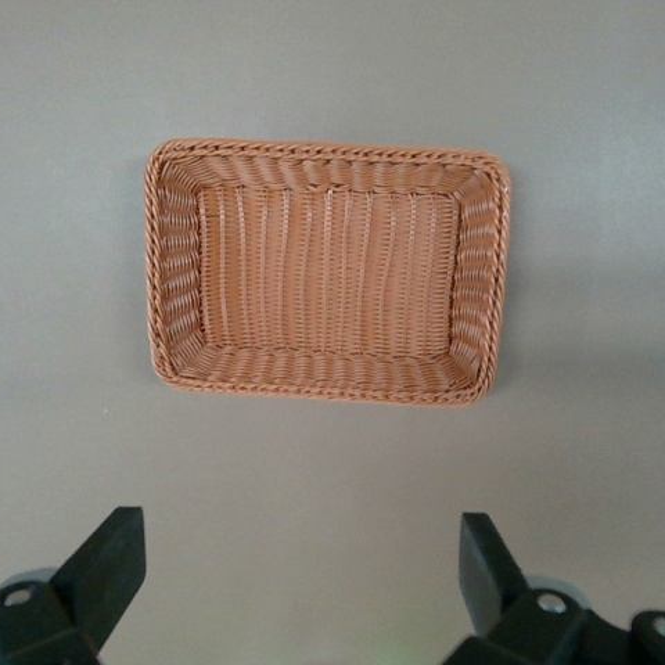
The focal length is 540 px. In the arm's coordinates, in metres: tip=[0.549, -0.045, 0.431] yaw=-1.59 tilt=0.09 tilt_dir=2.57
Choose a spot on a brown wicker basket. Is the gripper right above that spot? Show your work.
Brown wicker basket: pixel (319, 269)
Where the gripper would land: (345, 332)
Error right in the picture ≈ -0.026 m
Error up in the picture ≈ 0.069 m
Picture right, in the arm's axes = (cos(yaw), sin(yaw)) = (cos(-1.59), sin(-1.59)) = (-0.019, -1.000)
Picture up, in the arm's axes = (-sin(yaw), cos(yaw)) = (1.000, -0.019)
Move = error right × picture right + error up × picture up = -0.026 × (-0.019, -1.000) + 0.069 × (1.000, -0.019) = (0.069, 0.025) m
Goal = tip + move = (0.549, -0.045) + (0.069, 0.025) = (0.618, -0.020) m
Length of the move = √(0.069² + 0.025²) = 0.073 m
Lined up (within 0.02 m)? 0.073 ≥ 0.02, so no
